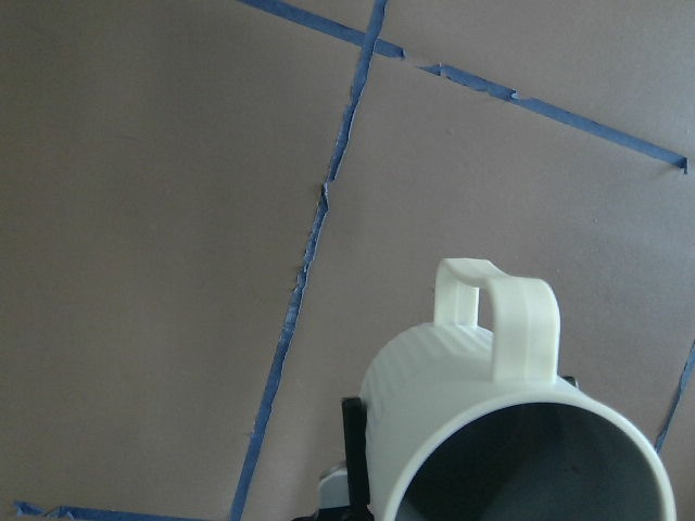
Find the depth of the surface at (67,303). Use cm. Roughly is fine.
Answer: About 35 cm.
Find the depth of the surface at (436,100). Use cm. Roughly is fine.
Answer: About 38 cm.
Find the depth of the surface at (140,160). Use cm. Roughly is fine.
Answer: About 34 cm.
Find the depth of the surface at (521,343). Use cm. Roughly is fine.
Answer: About 16 cm.
Find the depth of the surface at (431,276). Use cm. Roughly is fine.
Answer: About 41 cm.
Find the depth of the surface at (61,385). Use cm. Roughly is fine.
Answer: About 36 cm.
Depth to the surface at (615,275), please. Use cm. Roughly is fine.
Answer: About 45 cm.
